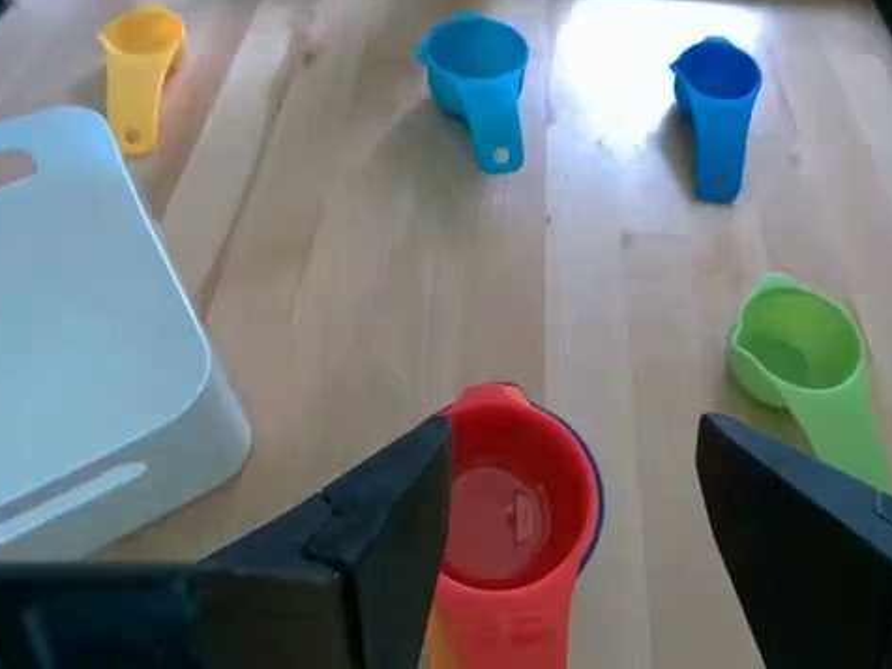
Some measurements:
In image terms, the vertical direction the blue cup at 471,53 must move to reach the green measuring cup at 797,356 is down.
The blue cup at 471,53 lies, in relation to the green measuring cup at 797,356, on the left side of it in the image.
